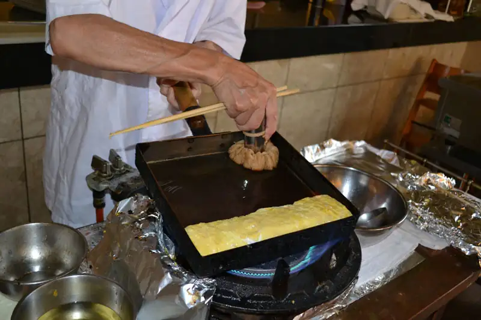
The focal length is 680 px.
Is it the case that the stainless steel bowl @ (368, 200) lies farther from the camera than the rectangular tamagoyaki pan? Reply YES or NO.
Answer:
YES
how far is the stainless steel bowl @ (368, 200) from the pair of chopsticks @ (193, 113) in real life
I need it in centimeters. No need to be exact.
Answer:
38
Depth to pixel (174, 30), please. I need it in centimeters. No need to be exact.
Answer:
117
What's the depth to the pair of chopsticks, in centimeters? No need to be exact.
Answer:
103
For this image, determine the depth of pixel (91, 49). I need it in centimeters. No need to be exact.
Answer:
96
